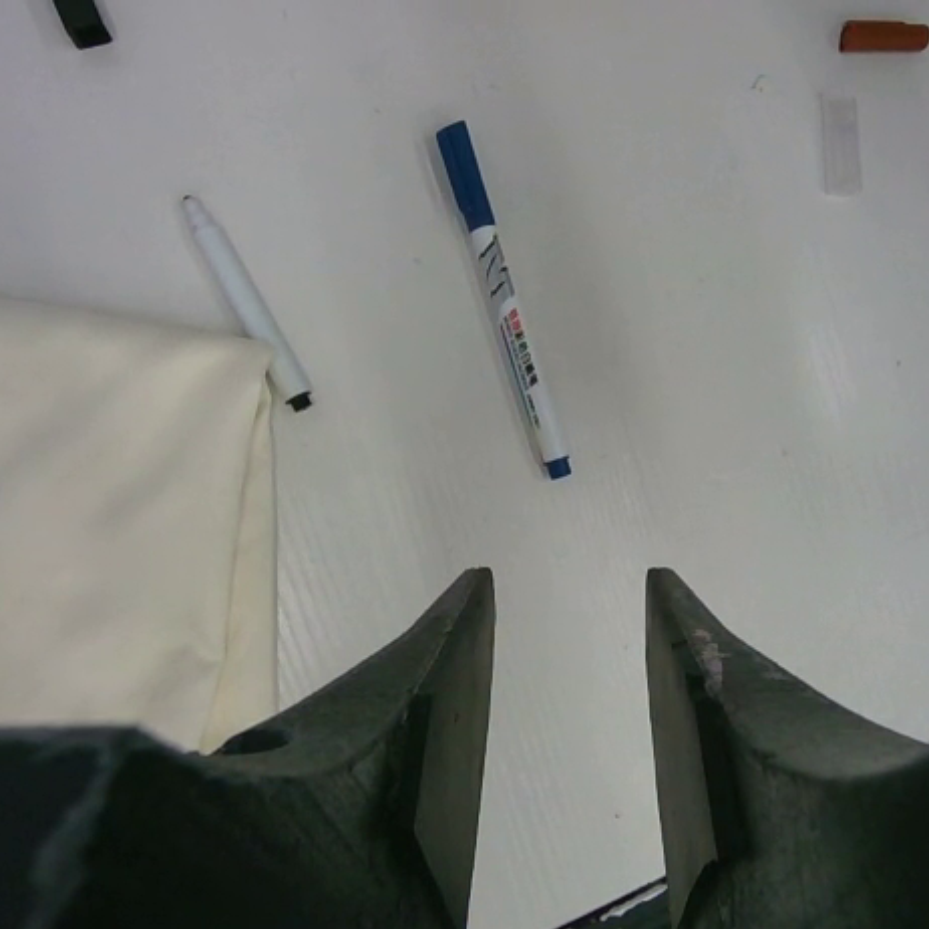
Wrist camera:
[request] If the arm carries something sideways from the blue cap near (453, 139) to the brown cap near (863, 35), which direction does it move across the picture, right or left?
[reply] right
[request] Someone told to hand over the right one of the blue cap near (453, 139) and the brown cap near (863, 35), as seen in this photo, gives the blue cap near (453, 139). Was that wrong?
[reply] yes
